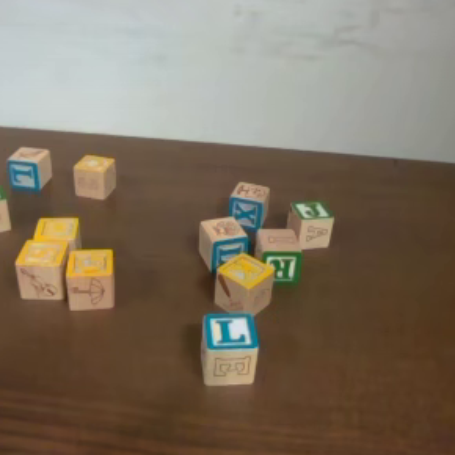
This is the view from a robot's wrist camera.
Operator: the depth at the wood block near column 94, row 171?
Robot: 48.2 centimetres.
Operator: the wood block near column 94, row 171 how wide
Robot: 3.8 centimetres.
